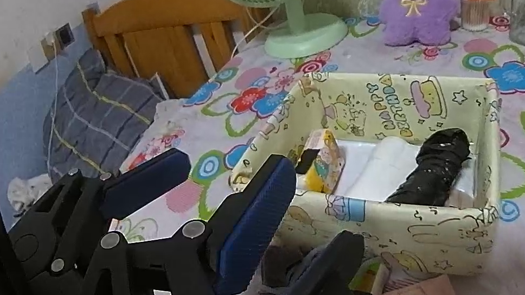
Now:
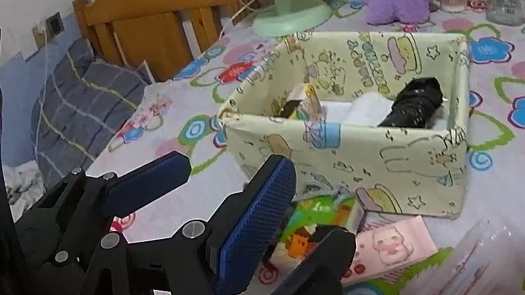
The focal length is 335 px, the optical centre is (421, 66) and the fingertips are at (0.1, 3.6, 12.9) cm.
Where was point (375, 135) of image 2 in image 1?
[402, 214]
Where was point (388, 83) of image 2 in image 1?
[411, 127]
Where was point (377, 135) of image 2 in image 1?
[405, 214]
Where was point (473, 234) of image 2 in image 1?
out of view
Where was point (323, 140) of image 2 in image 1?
[347, 215]
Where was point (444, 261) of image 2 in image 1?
out of view
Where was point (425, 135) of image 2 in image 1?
[456, 216]
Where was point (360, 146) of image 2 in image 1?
[387, 222]
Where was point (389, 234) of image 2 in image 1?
out of view
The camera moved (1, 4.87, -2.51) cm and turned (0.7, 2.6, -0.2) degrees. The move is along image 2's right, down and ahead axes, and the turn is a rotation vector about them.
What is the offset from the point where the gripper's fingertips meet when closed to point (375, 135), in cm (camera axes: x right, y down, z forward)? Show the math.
Match in image 1: (402, 214)
Lens distortion: too large to triangulate
Estimated depth ~ 21.6 cm
Right of the camera = (x - centre x) * depth / focal length = (375 - 421) * 21.6 / 335 = -3.0 cm
Down from the camera = (y - centre y) * depth / focal length = (135 - 66) * 21.6 / 335 = 4.4 cm
From the fingertips = (right, down, depth) - fingertips = (-3.0, 4.4, 21.6) - (0.1, 3.6, 12.9) = (-3.1, 0.8, 8.7) cm
Between the fingers? no
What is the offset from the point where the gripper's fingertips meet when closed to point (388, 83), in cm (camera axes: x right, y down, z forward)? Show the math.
Match in image 1: (411, 127)
Lens distortion: small
Without the rotation = (411, 127) rotated by (-0.7, -2.6, 0.2) degrees = (395, 131)
Disparity in y = 131 - 83 = 48 px
Pixels from centre = 131 - 66 = 65 px
Depth = (focal length * move down - pixels from centre * move ahead) / disparity = (335 * 4.87 - 65 * (-2.51)) / 48 = (1631.45 - (-163.15)) / 48 = 1794.6 / 48 = 37.4 cm
Right of the camera = (x - centre x) * depth / focal length = (388 - 421) * 37.4 / 335 = -3.7 cm
Down from the camera = (y - centre y) * depth / focal length = (83 - 66) * 37.4 / 335 = 1.9 cm
From the fingertips = (right, down, depth) - fingertips = (-3.7, 1.9, 37.4) - (0.1, 3.6, 12.9) = (-3.8, -1.7, 24.5) cm
Between the fingers? no
